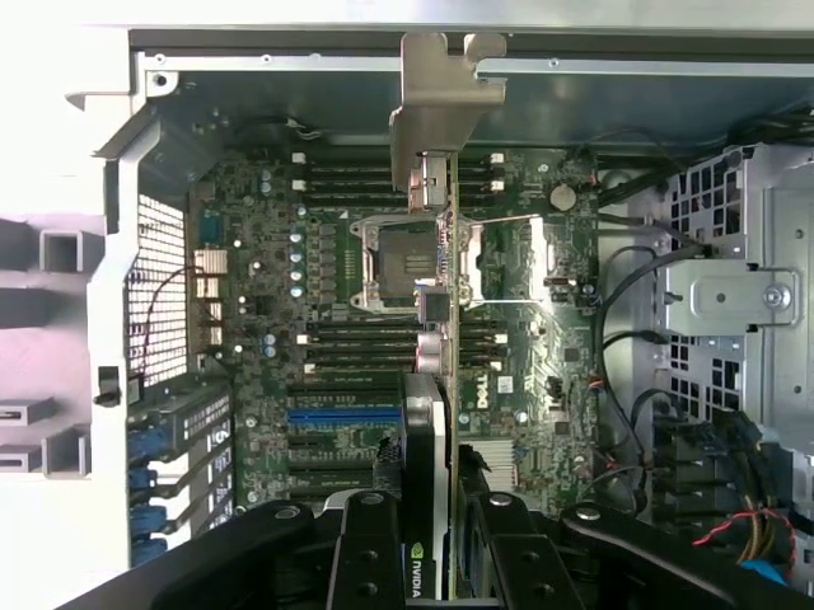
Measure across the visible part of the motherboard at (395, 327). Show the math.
Physical size: about 29.9 cm
Edges: (200, 324), (591, 331)
Apparent size = sqrt((591 - 200)^2 + (331 - 324)^2) = 391 px
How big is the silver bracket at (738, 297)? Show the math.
Physical size: about 9.2 cm
Edges: (662, 297), (800, 297)
Apparent size = 800 - 662 = 138 px
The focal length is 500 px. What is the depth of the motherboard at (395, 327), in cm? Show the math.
Depth = focal length * physical size / apparent size = 500 * 29.9 / 391 = 38.2 cm
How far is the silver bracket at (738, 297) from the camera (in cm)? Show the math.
Depth = focal length * physical size / apparent size = 500 * 9.2 / 138 = 33.3 cm
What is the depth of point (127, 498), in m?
0.238
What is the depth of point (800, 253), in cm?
31.8
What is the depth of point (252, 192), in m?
0.383
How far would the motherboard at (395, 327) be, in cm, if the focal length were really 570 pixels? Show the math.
Depth = focal length * physical size / apparent size = 570 * 29.9 / 391 = 43.6 cm
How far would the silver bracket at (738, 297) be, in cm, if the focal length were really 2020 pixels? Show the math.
Depth = focal length * physical size / apparent size = 2020 * 9.2 / 138 = 134.7 cm
